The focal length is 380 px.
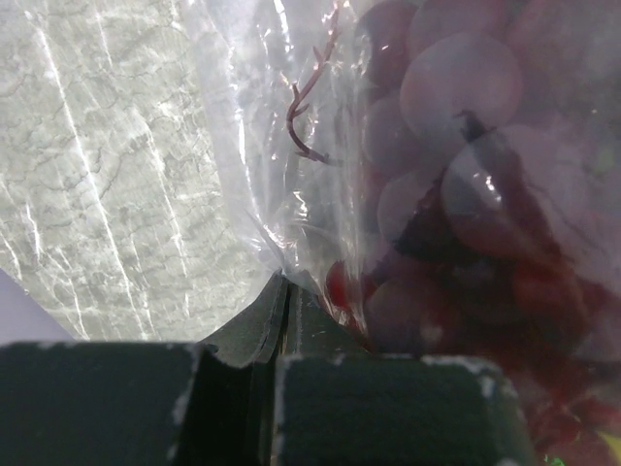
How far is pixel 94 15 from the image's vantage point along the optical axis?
0.125 m

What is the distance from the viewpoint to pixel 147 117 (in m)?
0.145

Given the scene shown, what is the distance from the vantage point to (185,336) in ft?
0.767

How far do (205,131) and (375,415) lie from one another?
5.28 inches

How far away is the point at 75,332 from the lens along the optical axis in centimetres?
25.8

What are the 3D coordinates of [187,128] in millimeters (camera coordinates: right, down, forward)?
(-47, -41, 145)

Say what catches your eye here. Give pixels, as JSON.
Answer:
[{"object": "purple grapes", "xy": [456, 146]}]

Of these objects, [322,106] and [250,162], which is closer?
[322,106]

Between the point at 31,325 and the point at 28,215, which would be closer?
the point at 28,215

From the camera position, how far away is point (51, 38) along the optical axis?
0.133 m

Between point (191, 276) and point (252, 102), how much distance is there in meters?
0.102

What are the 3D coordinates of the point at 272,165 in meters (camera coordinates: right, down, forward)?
(-0.014, -0.027, 0.148)

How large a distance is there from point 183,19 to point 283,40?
0.108ft

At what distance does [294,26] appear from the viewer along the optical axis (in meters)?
0.117

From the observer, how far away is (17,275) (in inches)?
8.99

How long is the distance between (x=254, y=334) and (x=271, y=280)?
50mm

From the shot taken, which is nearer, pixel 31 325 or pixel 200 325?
pixel 200 325

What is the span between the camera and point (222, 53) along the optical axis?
12.5cm
